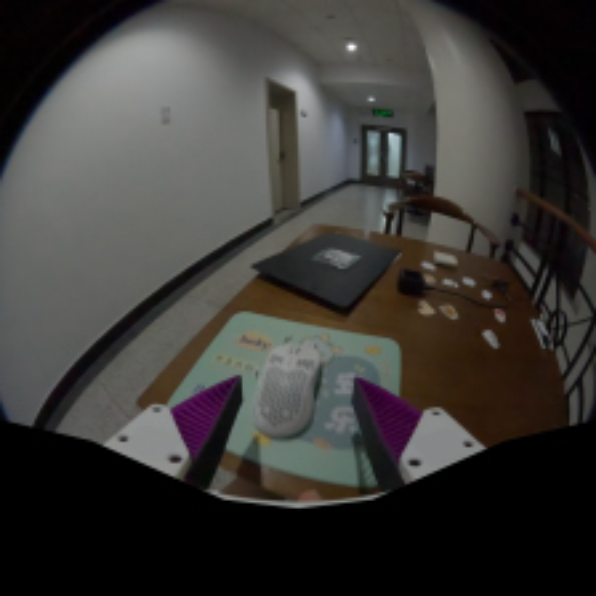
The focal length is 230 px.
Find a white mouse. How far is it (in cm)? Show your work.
Position in the image: (286, 387)
Edges: (259, 386), (312, 395)
Size in the image = sqrt((312 - 259)^2 + (395 - 386)^2) = 54 px
Real size: about 5.6 cm
Depth = focal length * real size / size in the image = 230 * 5.6 / 54 = 23.9 cm
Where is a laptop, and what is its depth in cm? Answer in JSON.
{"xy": [331, 270], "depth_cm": 47.7}
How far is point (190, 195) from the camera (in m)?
1.715
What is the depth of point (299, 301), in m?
0.410
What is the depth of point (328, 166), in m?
4.677
